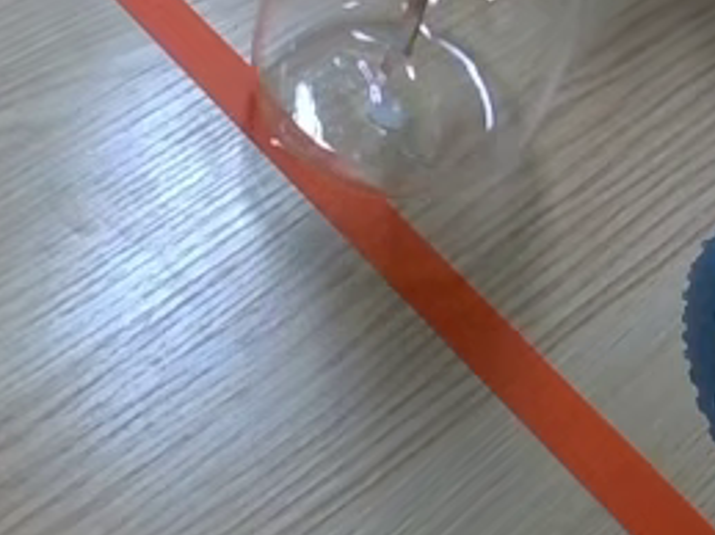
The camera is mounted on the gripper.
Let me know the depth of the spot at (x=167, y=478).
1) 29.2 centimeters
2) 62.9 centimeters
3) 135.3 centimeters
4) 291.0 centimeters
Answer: 1) 29.2 centimeters
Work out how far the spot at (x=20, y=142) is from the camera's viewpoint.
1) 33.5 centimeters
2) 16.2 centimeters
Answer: 1) 33.5 centimeters
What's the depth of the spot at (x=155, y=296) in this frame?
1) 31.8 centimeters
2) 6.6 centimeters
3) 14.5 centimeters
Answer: 1) 31.8 centimeters
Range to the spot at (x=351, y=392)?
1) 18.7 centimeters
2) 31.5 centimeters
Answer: 2) 31.5 centimeters
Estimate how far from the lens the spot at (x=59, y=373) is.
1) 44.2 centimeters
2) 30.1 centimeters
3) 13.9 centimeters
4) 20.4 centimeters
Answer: 2) 30.1 centimeters
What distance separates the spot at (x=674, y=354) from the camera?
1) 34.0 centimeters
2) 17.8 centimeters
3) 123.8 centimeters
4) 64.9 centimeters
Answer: 1) 34.0 centimeters
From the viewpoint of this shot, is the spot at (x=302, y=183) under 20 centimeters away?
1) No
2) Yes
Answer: 1) No
